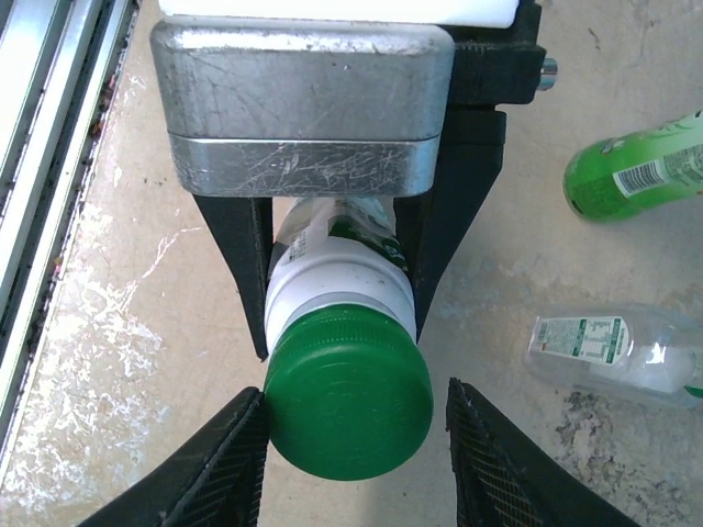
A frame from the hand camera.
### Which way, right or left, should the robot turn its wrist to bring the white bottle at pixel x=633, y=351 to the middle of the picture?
right

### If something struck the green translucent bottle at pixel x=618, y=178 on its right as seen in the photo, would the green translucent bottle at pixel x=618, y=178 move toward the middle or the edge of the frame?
the middle

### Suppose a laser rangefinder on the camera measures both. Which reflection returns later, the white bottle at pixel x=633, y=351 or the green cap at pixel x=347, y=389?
the white bottle

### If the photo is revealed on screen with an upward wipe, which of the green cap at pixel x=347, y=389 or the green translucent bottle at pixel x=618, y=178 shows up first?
the green cap

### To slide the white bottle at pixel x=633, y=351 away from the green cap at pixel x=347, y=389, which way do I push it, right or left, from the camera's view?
right

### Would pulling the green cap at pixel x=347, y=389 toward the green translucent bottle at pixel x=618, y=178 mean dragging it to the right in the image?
yes

